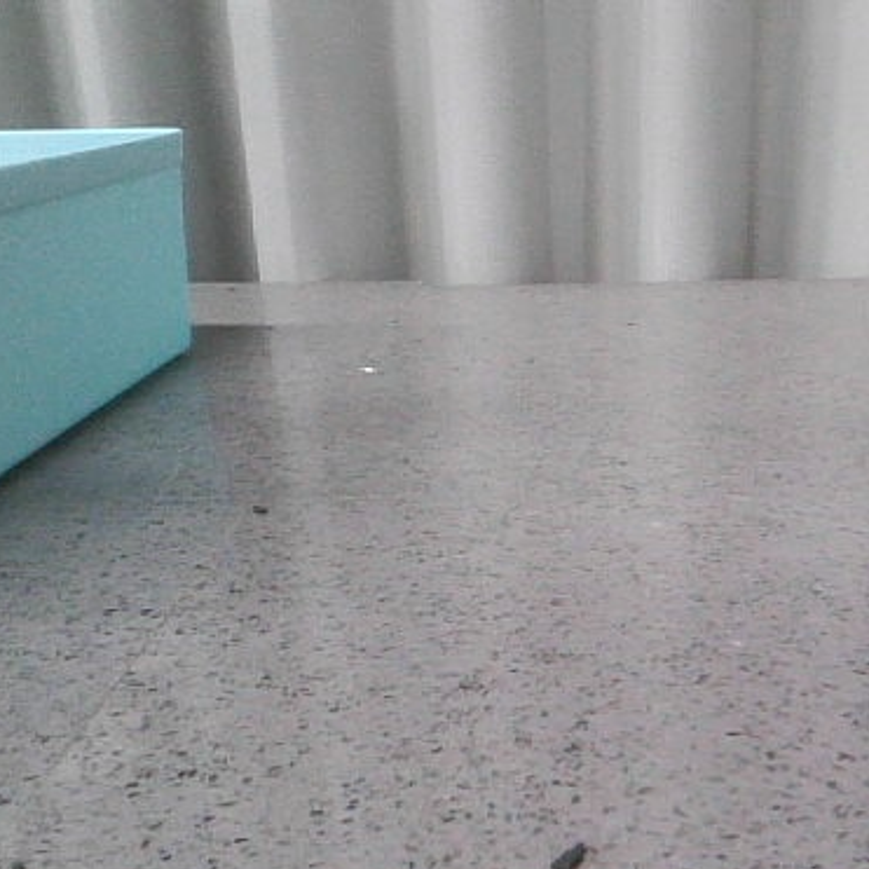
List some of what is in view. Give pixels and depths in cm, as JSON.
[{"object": "grey pleated curtain", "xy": [324, 139], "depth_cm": 71.7}]
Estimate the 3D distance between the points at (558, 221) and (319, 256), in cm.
15.7
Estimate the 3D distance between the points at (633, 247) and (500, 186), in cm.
9.2
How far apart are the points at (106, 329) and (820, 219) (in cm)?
44.1
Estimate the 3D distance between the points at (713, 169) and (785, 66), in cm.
9.7
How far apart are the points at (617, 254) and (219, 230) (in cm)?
28.0
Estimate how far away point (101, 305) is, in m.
0.472
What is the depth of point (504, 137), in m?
0.698
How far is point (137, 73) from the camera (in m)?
0.698
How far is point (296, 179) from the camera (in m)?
0.709
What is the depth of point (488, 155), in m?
0.695
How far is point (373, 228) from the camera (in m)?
0.765
